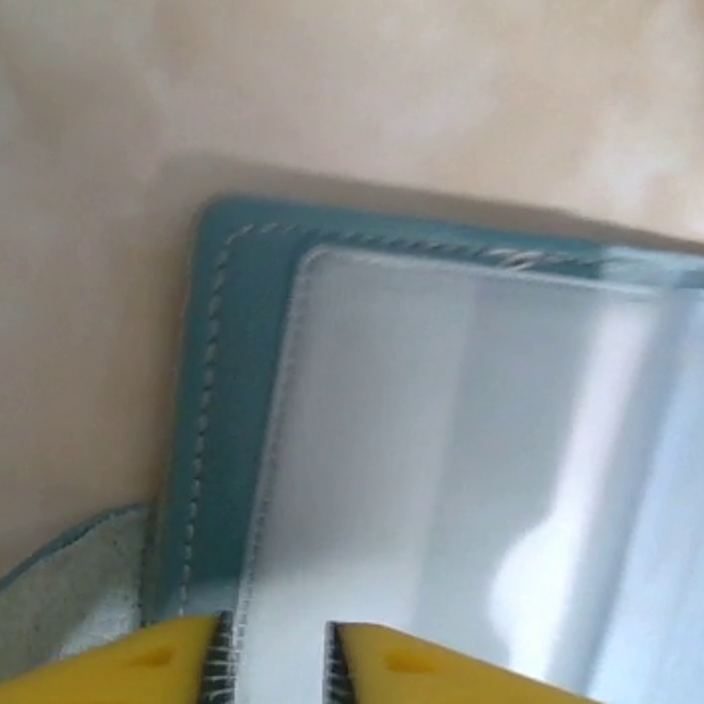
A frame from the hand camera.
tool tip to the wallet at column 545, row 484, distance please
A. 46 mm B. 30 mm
A
